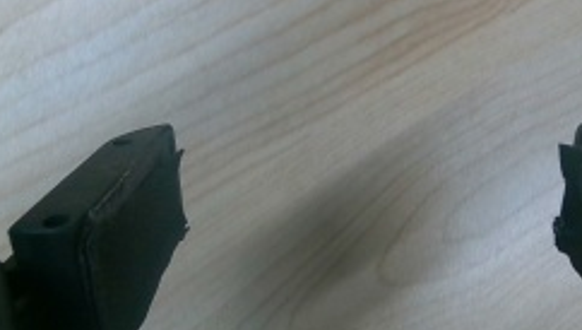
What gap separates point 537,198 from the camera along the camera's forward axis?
14.3 cm

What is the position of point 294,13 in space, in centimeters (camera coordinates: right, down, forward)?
(0.1, -4.3, 14.9)

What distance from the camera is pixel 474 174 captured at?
0.473 feet

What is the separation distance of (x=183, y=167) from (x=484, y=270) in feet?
0.291

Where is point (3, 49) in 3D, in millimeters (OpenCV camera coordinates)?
(-79, -32, 152)

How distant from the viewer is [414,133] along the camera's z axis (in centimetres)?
14.6

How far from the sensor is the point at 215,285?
14.5 centimetres

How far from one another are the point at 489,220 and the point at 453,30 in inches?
2.18

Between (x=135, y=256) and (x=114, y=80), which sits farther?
(x=114, y=80)

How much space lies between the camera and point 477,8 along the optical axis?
147mm

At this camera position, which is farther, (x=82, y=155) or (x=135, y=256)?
(x=82, y=155)

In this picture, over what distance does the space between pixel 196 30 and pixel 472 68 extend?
7.9 cm

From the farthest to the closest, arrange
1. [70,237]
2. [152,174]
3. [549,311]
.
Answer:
1. [549,311]
2. [152,174]
3. [70,237]

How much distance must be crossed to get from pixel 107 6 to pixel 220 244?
0.074 metres

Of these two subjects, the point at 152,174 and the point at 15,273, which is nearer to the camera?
the point at 15,273

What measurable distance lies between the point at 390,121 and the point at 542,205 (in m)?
0.050

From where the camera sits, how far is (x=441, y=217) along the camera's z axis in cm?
14.4

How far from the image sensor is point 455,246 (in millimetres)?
143

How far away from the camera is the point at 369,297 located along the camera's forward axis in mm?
143

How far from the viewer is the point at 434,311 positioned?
14.2cm

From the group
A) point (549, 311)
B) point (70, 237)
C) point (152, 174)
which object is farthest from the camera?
point (549, 311)

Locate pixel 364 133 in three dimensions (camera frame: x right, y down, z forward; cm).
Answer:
(2.1, -0.9, 14.6)

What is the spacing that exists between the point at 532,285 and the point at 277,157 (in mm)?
80
